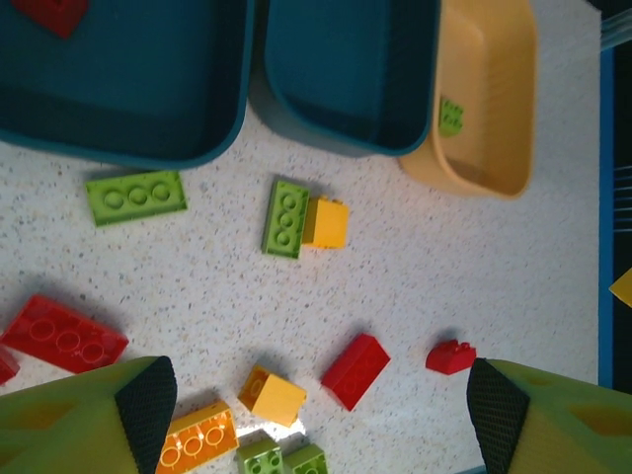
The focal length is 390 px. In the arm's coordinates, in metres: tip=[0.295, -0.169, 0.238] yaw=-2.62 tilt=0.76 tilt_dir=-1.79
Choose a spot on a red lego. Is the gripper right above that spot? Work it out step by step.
Red lego: pixel (49, 331)
Where the gripper would land: (159, 299)
Gap right in the picture ≈ -0.067 m
Gap up in the picture ≈ -0.014 m
Picture right, in the arm's axes = (cos(yaw), sin(yaw)) = (cos(-2.62), sin(-2.62)) = (-0.867, -0.498)
Picture up, in the arm's axes = (-sin(yaw), cos(yaw)) = (0.498, -0.867)
Move = gap right · picture right + gap up · picture up = -0.067 · (-0.867, -0.498) + (-0.014) · (0.498, -0.867) = (0.051, 0.046) m
New position = tip + move = (0.295, -0.169) + (0.051, 0.046) = (0.346, -0.123) m
Length of the move = √(0.051² + 0.046²) = 0.069 m
Lined up (within 0.02 m)? 0.069 ≥ 0.02, so no
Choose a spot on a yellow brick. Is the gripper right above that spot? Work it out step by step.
Yellow brick: pixel (328, 216)
Where the gripper would land: (159, 299)
Gap right in the picture ≈ 0.128 m
Gap up in the picture ≈ 0.067 m
Picture right, in the arm's axes = (cos(yaw), sin(yaw)) = (cos(-2.62), sin(-2.62)) = (-0.867, -0.498)
Picture up, in the arm's axes = (-sin(yaw), cos(yaw)) = (0.498, -0.867)
Move = gap right · picture right + gap up · picture up = 0.128 · (-0.867, -0.498) + 0.067 · (0.498, -0.867) = (-0.078, -0.122) m
New position = tip + move = (0.295, -0.169) + (-0.078, -0.122) = (0.217, -0.291) m
Length of the move = √((-0.078)² + (-0.122)²) = 0.145 m
Lined up (within 0.02 m)? 0.145 ≥ 0.02, so no
